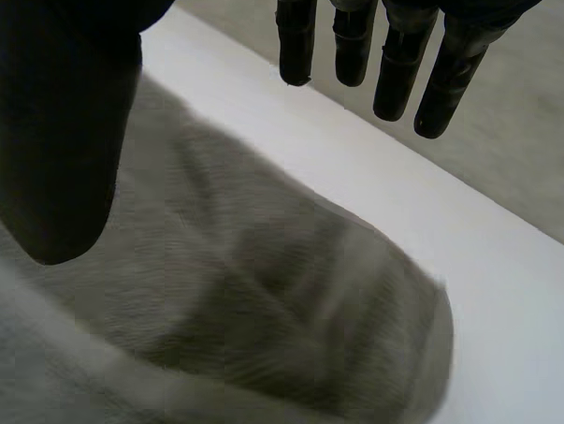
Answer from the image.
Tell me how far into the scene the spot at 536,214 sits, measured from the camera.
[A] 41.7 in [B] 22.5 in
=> [B]
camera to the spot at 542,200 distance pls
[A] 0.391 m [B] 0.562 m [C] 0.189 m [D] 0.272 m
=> [B]
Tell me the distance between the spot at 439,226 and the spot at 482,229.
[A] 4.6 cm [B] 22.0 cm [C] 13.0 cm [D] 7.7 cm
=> [D]
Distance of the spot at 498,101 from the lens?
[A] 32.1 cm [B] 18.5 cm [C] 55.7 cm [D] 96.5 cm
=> [C]
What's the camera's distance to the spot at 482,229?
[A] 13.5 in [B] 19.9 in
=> [B]
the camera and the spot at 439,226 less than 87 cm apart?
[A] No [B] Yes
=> [B]
